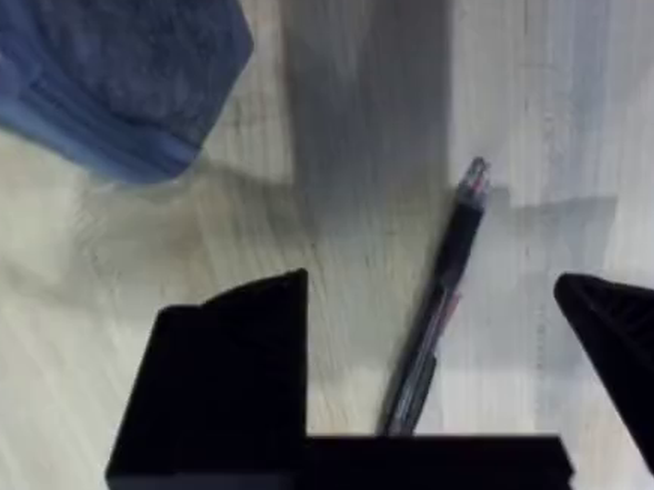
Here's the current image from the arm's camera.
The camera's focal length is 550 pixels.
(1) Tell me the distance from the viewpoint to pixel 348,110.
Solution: Close to 198 mm.
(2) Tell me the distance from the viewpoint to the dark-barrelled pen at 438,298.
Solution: Close to 231 mm.
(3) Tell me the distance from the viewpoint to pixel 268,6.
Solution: Close to 181 mm.
